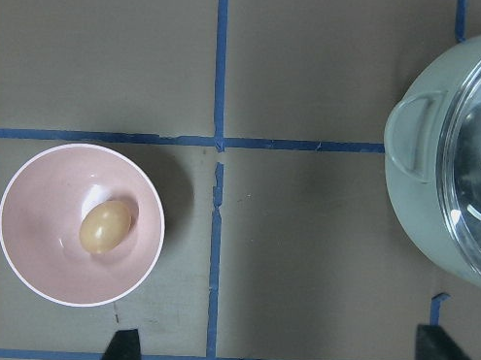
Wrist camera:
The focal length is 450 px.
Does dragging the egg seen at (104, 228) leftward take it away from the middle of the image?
yes
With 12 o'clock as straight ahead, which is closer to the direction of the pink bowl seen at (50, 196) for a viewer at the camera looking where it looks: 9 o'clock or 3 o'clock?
9 o'clock
